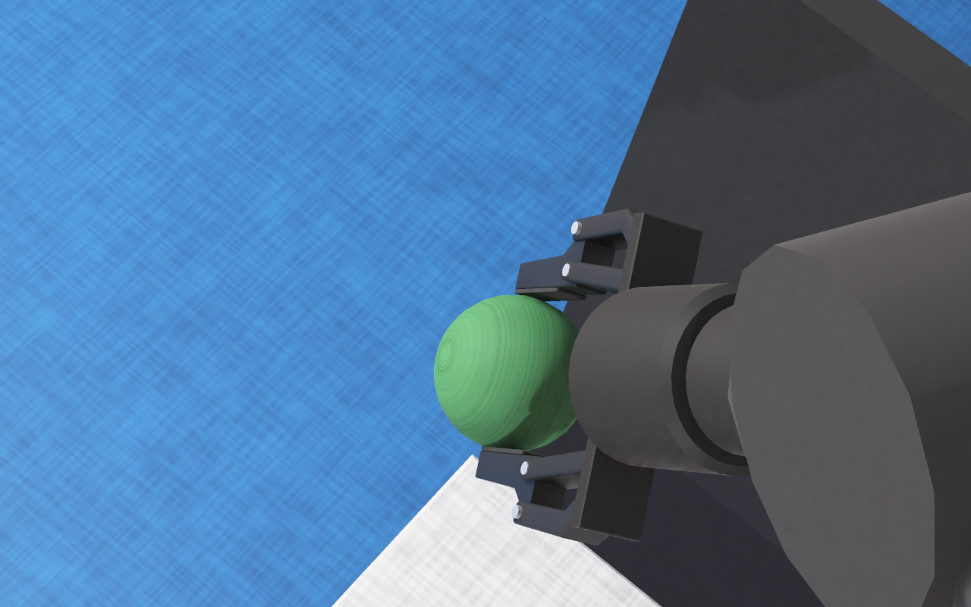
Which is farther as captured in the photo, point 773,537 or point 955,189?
point 773,537

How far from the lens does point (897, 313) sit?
485 millimetres

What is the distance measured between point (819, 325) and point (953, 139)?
0.810 feet

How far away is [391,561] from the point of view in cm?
93.0

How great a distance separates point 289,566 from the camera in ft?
5.362

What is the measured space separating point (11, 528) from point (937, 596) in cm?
121.5

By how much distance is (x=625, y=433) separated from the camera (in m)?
0.658

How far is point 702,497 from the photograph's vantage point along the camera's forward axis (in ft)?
3.320

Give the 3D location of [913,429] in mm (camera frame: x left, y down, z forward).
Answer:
(-95, 28, 477)

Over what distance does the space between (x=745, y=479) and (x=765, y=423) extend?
42.9 centimetres

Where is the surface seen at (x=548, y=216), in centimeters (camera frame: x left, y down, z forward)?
(-5.3, -7.4, 182.2)

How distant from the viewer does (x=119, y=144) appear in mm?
1789

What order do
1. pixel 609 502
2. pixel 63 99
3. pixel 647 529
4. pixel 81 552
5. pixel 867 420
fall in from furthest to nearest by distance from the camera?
pixel 63 99 → pixel 81 552 → pixel 647 529 → pixel 609 502 → pixel 867 420

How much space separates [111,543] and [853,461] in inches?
46.47

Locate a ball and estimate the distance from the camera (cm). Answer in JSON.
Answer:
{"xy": [507, 372], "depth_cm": 74.6}

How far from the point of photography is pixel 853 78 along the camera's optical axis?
0.745m

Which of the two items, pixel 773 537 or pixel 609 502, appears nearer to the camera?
pixel 609 502

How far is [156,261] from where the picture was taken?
5.716 feet
